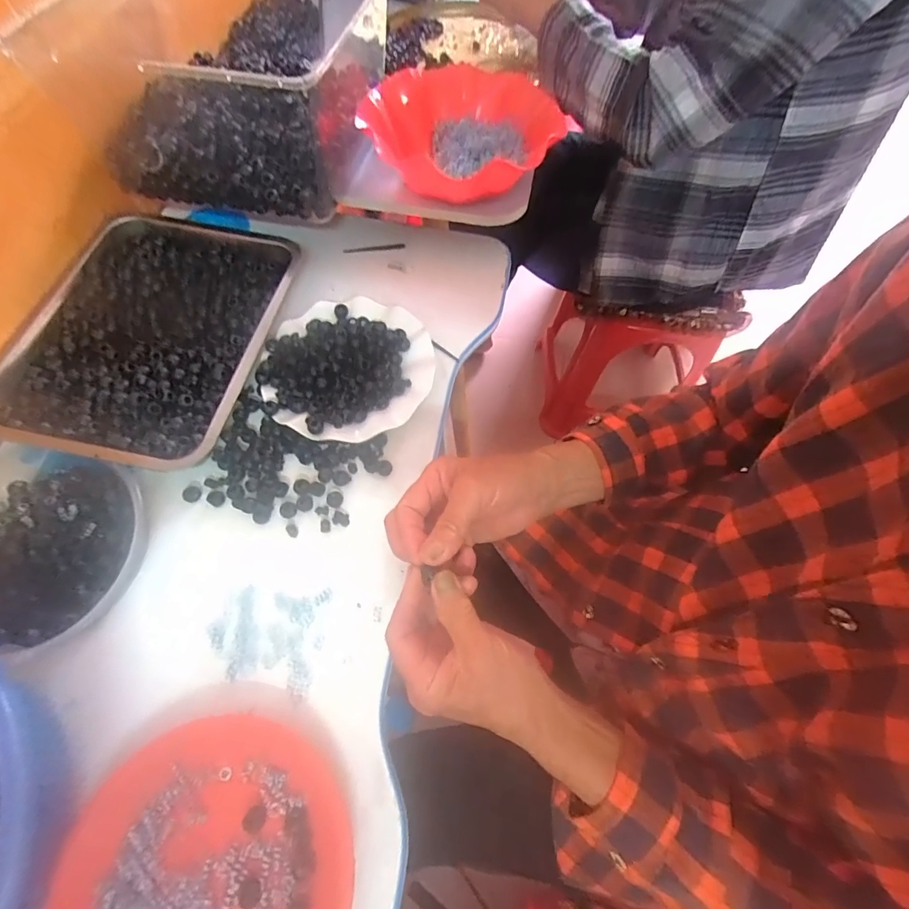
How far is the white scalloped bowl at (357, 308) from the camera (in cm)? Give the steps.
Opposite edges: (275, 338), (431, 338)
Real size ≈ 17.0 cm
Apparent size = 431 - 275 = 156 px
Focal length ≈ 450 px
Distance = focal length × real size / apparent size = 450 × 17.0 / 156 = 49.0 cm
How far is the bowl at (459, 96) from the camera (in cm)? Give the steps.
Opposite edges: (355, 125), (568, 125)
Real size ≈ 25.0 cm
Apparent size = 568 - 355 = 213 px
Distance = focal length × real size / apparent size = 450 × 25.0 / 213 = 52.8 cm
